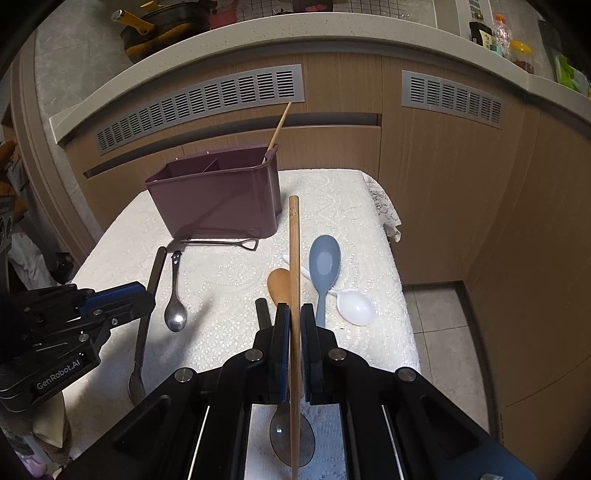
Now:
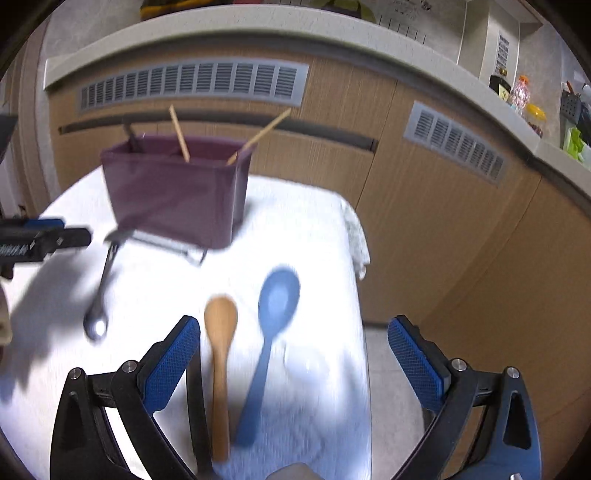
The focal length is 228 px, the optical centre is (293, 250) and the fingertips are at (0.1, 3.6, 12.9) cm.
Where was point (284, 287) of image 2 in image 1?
[327, 252]
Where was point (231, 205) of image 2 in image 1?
[270, 198]
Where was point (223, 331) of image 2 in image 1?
[284, 294]
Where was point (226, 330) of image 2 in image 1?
[287, 293]
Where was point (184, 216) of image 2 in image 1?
[231, 215]
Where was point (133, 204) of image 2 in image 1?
[184, 217]
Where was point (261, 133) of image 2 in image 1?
[276, 133]
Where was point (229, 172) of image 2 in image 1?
[262, 171]
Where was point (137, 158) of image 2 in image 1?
[180, 178]
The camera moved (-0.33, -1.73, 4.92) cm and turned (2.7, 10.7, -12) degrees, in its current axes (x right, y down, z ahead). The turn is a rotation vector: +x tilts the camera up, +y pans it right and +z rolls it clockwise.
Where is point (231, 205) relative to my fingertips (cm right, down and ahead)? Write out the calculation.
In image 1: (270, 198)
Lens distortion: small
With the camera's turn undone = (270, 198) rotated by (-2.7, -10.7, 12) degrees = (237, 199)
Parallax in x = 237 - 231 = 6 px, too small to triangulate
Estimated depth ~ 22.0 cm
Right of the camera ~ -6.3 cm
Down from the camera ~ -4.5 cm
Offset = (right, down, depth) - fingertips = (-6.3, -4.5, 22.0) - (0.1, 3.6, 12.9) = (-6.4, -8.1, 9.1) cm
If I closed now, would that point be between the fingertips? no
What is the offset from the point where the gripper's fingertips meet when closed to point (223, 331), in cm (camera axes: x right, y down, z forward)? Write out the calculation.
In image 1: (284, 294)
Lens distortion: too large to triangulate
Estimated depth ~ 17.0 cm
Right of the camera ~ -5.7 cm
Down from the camera ~ 6.6 cm
Offset = (right, down, depth) - fingertips = (-5.7, 6.6, 17.0) - (0.1, 3.6, 12.9) = (-5.8, 3.0, 4.1) cm
If I closed now, would that point be between the fingertips? no
